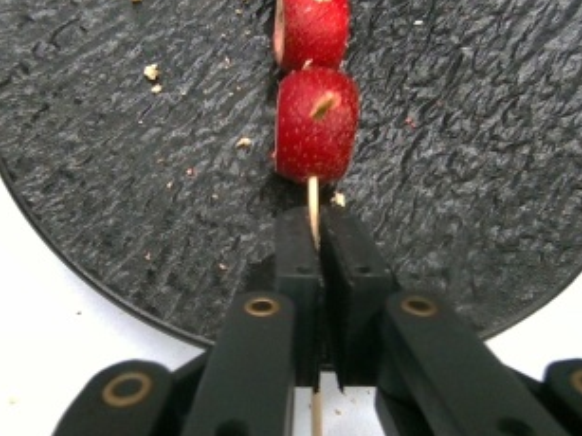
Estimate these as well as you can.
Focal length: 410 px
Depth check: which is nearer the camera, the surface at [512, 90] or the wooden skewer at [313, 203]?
wooden skewer at [313, 203]

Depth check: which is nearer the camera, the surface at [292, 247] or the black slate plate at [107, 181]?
surface at [292, 247]

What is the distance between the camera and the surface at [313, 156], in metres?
0.097

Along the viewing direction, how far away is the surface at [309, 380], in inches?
3.1

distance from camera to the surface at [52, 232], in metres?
0.101

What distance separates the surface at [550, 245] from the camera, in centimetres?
12.0

